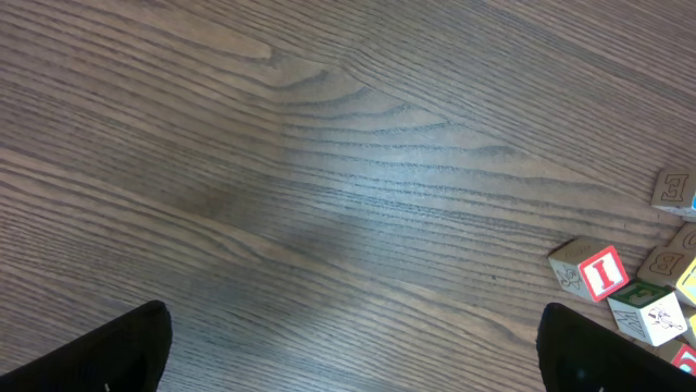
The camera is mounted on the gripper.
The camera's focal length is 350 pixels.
Robot, how far are your fingertips from the pale wooden block at (585,261)? (Unit: centimeters) Roughly is fine. Don't use digits.
Twenty-one centimetres.

